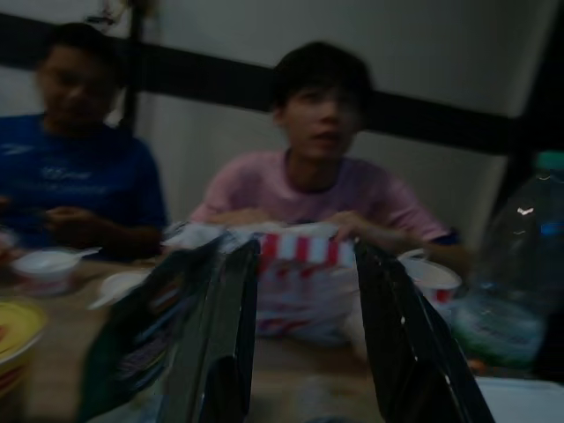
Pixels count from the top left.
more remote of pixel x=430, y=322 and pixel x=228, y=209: pixel x=228, y=209
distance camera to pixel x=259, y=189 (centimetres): 85.8
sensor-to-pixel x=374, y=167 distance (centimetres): 89.4
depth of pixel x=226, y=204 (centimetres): 85.0
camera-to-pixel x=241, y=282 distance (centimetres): 8.1
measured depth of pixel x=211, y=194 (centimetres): 87.2
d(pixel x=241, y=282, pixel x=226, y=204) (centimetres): 78.0
